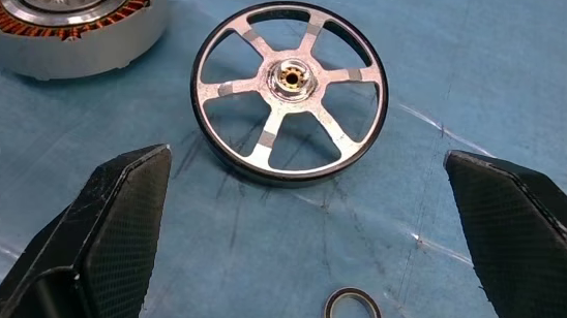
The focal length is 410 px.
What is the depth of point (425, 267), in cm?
16.0
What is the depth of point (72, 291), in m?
0.058
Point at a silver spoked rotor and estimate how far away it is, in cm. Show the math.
Location: (292, 81)
Endpoints: (191, 92), (387, 92)
Span in the image = 387 - 191 = 196 px
True span ≈ 8.4 cm
Distance = focal length · true span / span in the image = 410 · 8.4 / 196 = 17.6 cm
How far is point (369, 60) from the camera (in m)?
0.183
